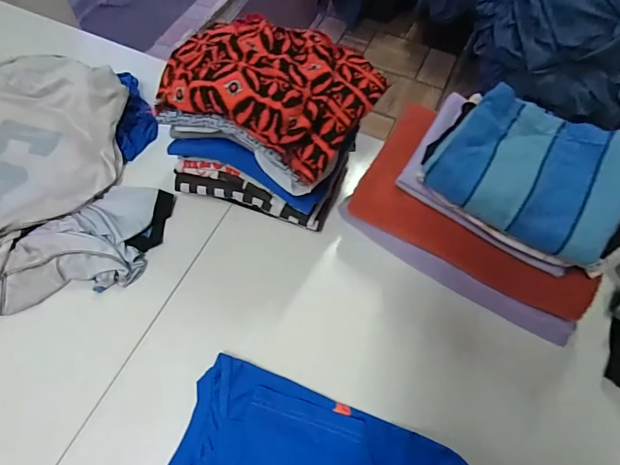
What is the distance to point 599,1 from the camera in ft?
4.194

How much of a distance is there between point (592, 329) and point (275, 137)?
525 mm

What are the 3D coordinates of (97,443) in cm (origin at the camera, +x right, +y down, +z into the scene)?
(-27.0, 26.9, 45.2)

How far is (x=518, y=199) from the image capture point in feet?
1.550

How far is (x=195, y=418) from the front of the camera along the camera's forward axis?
46.0cm

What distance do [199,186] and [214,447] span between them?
0.376 m

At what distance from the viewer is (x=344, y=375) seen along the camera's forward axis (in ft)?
1.705

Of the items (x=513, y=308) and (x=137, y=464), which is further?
(x=513, y=308)

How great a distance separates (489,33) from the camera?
1504 mm

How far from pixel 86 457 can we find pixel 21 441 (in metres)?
0.083

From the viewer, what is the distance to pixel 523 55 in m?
1.388

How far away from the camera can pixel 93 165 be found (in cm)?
64.7

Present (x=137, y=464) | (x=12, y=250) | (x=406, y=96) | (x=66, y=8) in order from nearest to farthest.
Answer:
1. (x=137, y=464)
2. (x=12, y=250)
3. (x=66, y=8)
4. (x=406, y=96)

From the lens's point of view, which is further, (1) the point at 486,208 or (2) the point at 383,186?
(2) the point at 383,186

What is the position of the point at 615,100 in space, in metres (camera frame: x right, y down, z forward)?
(1.003, -0.432, 1.371)

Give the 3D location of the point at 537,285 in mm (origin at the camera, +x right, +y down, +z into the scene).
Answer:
(304, 73, 535)

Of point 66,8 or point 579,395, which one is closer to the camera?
point 579,395

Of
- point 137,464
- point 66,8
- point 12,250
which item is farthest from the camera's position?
point 66,8

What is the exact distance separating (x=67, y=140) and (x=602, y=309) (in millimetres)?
923

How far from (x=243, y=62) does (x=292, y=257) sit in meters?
0.282

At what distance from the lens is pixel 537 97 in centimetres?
144.2

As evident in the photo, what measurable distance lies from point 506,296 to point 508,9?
1.227 meters

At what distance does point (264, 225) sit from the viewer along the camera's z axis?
0.624 meters
